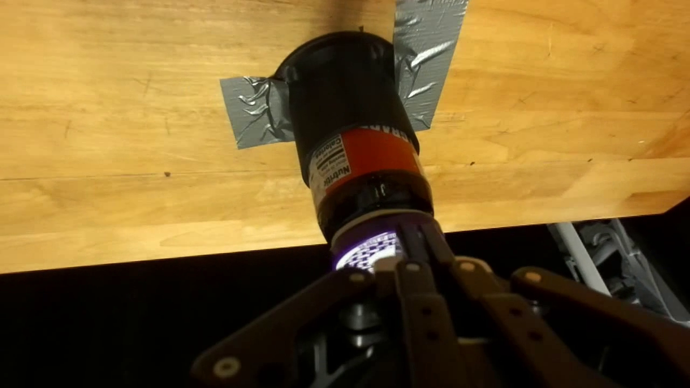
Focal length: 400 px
What's the range from the camera to the point at (x=37, y=150) in centimetres?
About 28.0 centimetres.
What's the range from the camera to the point at (x=552, y=30) in centimetres?
About 28.8 centimetres.
What's the range from the camera to the point at (x=151, y=122) in centimetres?
About 28.2 centimetres.
What's the range from the camera to the point at (x=378, y=81) in centimetres?
About 25.2 centimetres.
What's the range from the camera to the point at (x=345, y=118) in centimetres?
About 22.8 centimetres.
What's the range from the camera to the point at (x=29, y=223) in centimetres?
About 34.6 centimetres.
What distance separates the point at (x=521, y=55) from the camera in centimetres?
About 30.4 centimetres.
